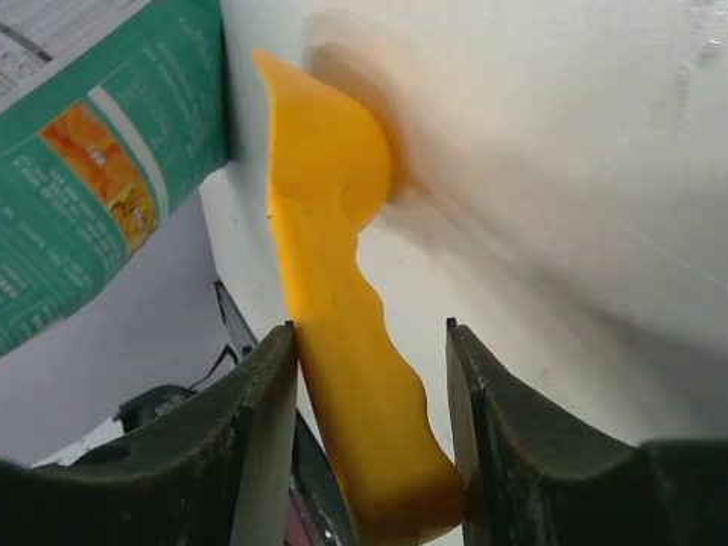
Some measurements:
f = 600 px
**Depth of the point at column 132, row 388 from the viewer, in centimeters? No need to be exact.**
93 centimeters

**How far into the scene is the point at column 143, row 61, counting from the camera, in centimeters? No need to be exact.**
40 centimeters

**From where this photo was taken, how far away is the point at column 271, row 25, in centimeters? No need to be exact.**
32 centimeters

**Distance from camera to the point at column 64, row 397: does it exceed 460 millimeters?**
yes

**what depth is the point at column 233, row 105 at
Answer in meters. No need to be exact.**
0.47 meters

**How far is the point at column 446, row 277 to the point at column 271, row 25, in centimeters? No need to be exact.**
19 centimeters

